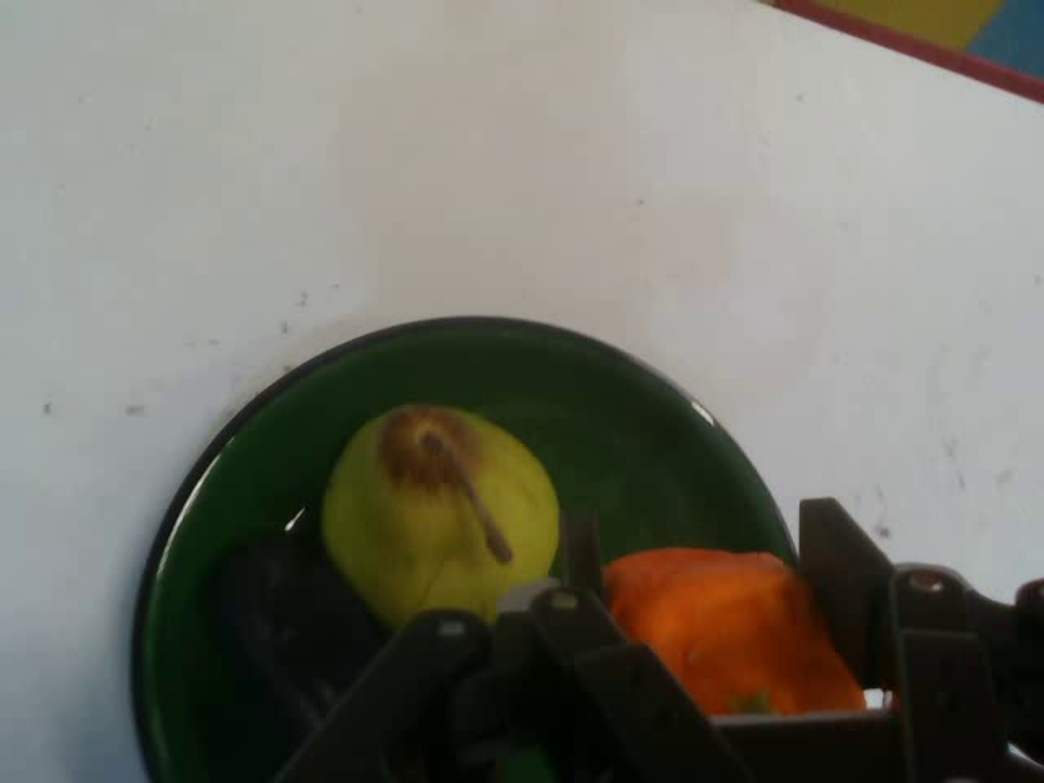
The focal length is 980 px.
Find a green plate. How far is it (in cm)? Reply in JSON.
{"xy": [653, 424], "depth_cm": 36.7}
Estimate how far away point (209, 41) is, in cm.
41.3
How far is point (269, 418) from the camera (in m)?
0.342
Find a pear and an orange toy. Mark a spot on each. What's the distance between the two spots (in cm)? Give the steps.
Pear: at (439, 506), depth ≈ 28.5 cm
Orange toy: at (726, 628), depth ≈ 15.9 cm
Difference across the image ≈ 5.7 cm
Depth difference = 28.5 - 15.9 = 12.6 cm
Total distance = √(difference across the image² + depth difference²) = √(5.7² + 12.6²) = 13.8 cm
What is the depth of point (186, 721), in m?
0.314
